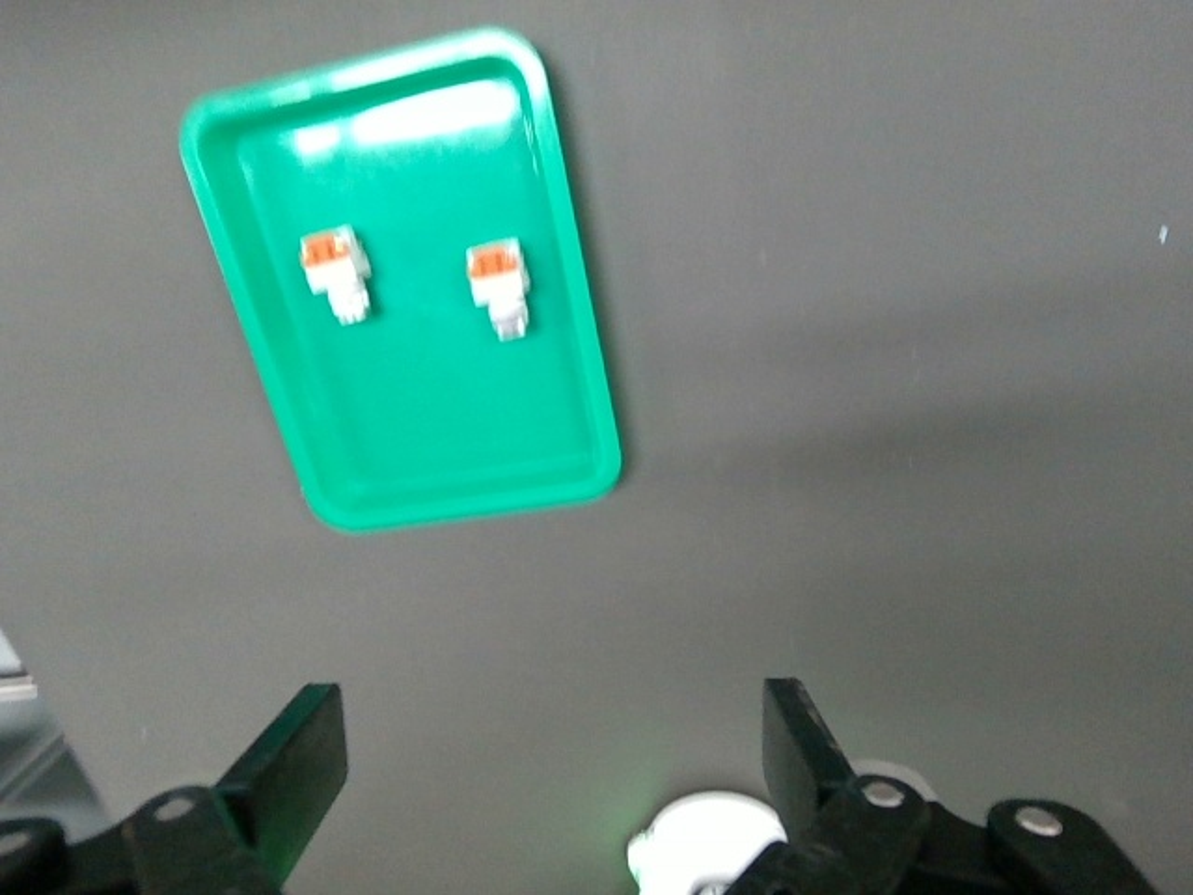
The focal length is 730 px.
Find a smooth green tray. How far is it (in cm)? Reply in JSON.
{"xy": [416, 418], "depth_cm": 58.6}
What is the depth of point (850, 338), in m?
0.53
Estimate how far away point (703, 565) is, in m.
0.61
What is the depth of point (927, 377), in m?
0.53
